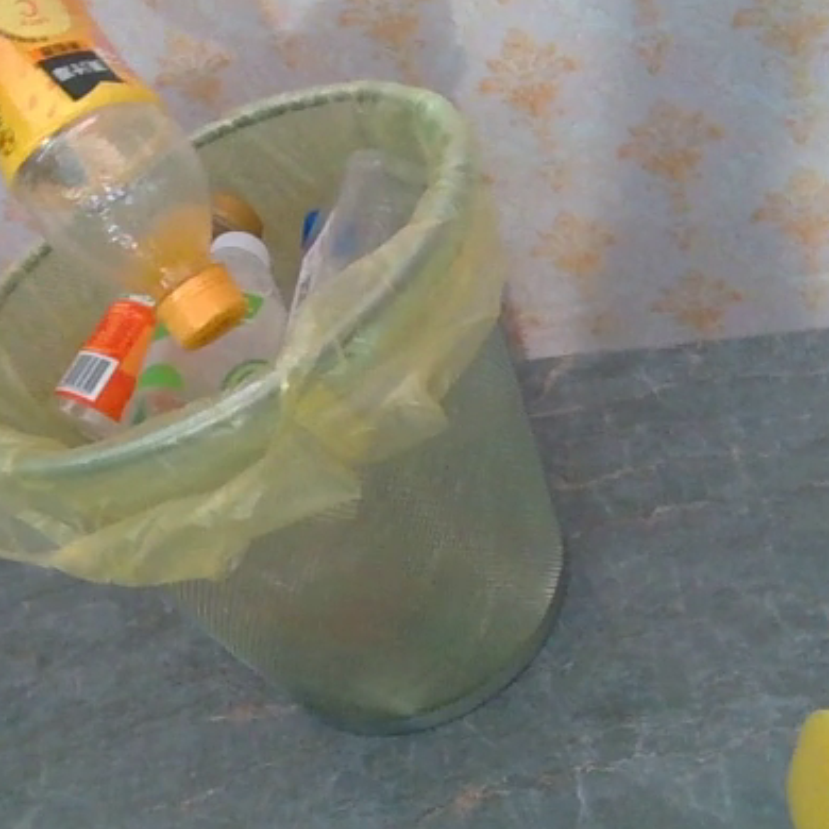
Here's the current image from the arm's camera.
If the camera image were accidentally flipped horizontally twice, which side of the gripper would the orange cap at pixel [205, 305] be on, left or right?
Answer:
left
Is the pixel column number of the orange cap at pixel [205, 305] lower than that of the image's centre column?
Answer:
yes
